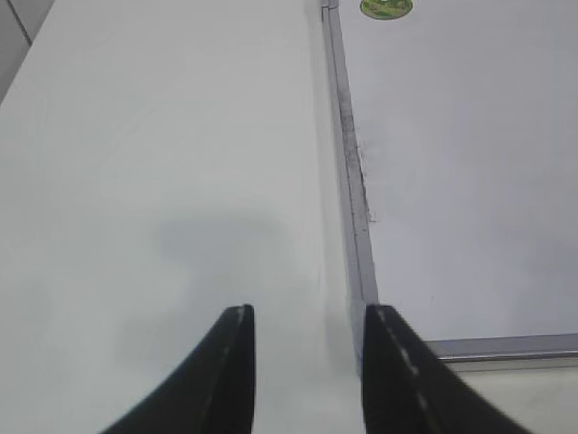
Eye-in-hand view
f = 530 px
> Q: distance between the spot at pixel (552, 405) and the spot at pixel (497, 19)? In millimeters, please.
Just about 389 millimeters.
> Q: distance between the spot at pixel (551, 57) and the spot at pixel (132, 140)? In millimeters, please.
Just about 396 millimeters.
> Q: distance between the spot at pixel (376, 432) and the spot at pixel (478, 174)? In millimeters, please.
Just about 345 millimeters.
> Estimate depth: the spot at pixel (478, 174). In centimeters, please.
It's 41.5 centimeters away.
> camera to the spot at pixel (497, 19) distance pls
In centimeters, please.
Depth: 54.1 centimeters.
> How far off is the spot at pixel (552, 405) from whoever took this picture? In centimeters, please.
Around 31.7 centimeters.
